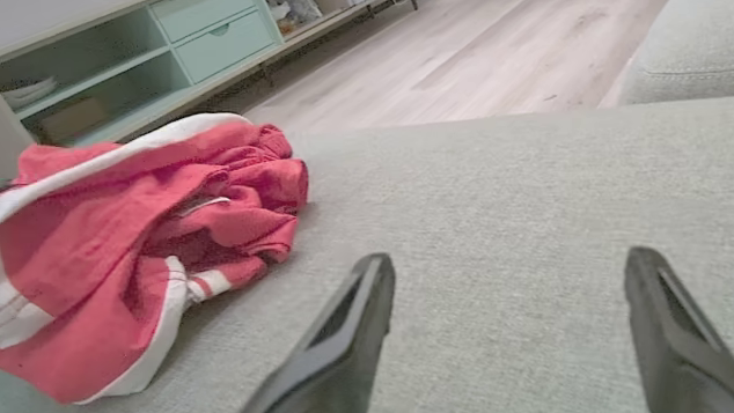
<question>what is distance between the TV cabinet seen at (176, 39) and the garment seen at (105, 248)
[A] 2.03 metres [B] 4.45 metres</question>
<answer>[A] 2.03 metres</answer>
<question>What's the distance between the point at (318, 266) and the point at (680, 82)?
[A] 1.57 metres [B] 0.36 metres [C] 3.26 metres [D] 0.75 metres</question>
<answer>[B] 0.36 metres</answer>
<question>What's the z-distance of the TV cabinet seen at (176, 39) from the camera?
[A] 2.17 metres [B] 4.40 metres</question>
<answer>[A] 2.17 metres</answer>
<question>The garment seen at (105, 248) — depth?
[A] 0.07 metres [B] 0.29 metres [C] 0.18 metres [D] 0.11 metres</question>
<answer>[B] 0.29 metres</answer>
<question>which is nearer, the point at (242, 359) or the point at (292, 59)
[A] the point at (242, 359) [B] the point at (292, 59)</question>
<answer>[A] the point at (242, 359)</answer>
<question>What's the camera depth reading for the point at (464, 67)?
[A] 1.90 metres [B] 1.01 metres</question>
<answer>[A] 1.90 metres</answer>
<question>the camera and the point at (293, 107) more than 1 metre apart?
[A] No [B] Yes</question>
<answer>[B] Yes</answer>
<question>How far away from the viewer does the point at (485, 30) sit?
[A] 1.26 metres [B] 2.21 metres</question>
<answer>[B] 2.21 metres</answer>
